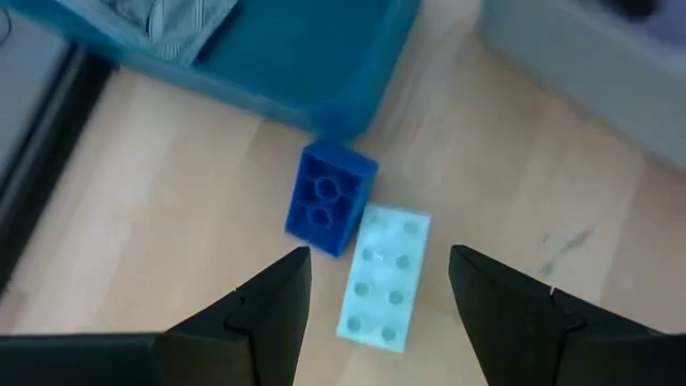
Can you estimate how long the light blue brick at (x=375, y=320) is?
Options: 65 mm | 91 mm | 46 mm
65 mm
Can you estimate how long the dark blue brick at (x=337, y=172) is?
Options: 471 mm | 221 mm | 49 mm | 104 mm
49 mm
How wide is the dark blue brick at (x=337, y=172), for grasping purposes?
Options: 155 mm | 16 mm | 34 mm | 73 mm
34 mm
